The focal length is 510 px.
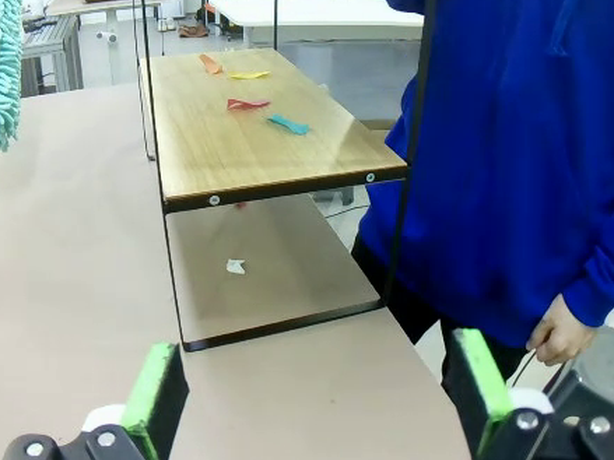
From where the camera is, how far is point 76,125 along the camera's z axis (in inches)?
33.65

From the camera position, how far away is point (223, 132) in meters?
0.455

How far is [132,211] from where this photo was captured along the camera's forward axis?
0.629 m

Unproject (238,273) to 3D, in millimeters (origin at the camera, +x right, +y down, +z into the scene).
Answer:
(-74, 47, 542)

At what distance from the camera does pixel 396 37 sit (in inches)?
74.88

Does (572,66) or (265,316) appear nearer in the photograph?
(572,66)

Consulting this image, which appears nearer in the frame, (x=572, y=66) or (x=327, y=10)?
(x=572, y=66)

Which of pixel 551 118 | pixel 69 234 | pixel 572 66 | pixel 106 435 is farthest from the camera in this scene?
pixel 69 234

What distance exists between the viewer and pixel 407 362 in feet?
1.455

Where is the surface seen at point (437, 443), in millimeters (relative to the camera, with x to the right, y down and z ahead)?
(105, 173, 371)

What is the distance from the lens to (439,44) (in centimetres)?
48.9

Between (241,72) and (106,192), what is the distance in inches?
9.92

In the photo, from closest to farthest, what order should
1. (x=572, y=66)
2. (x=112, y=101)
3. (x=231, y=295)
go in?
(x=572, y=66) → (x=231, y=295) → (x=112, y=101)

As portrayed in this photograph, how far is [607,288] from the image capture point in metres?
0.408

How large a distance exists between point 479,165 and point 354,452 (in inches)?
11.89

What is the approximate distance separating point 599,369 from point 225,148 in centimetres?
95.4

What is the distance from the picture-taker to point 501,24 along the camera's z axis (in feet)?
1.359

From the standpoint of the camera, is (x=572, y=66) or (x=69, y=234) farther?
(x=69, y=234)

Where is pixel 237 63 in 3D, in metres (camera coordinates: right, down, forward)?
(-0.093, -0.221, 0.639)

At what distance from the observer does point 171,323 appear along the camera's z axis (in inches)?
18.55

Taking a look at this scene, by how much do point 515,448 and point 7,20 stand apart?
0.792 m

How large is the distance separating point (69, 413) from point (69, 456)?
0.333 meters

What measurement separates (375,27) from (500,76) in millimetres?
1553
